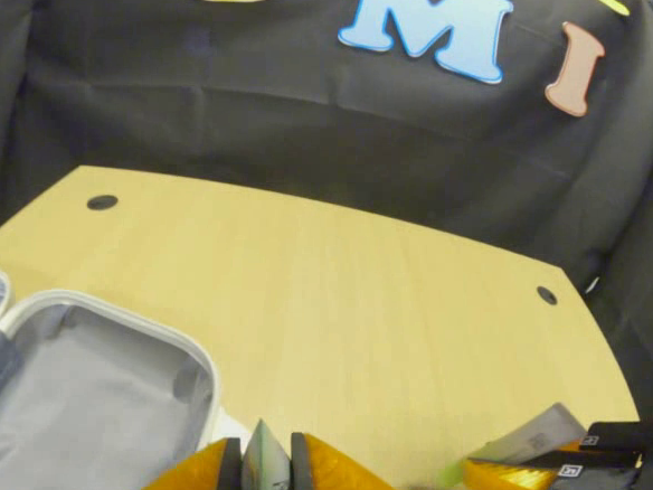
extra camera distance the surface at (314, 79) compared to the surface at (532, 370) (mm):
320
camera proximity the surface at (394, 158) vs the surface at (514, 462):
surface at (514, 462)
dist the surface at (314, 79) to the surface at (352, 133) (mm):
184
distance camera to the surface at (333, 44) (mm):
784
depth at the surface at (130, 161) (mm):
897
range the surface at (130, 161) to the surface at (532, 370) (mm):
1117
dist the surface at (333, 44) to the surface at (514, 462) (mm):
966
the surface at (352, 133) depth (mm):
880
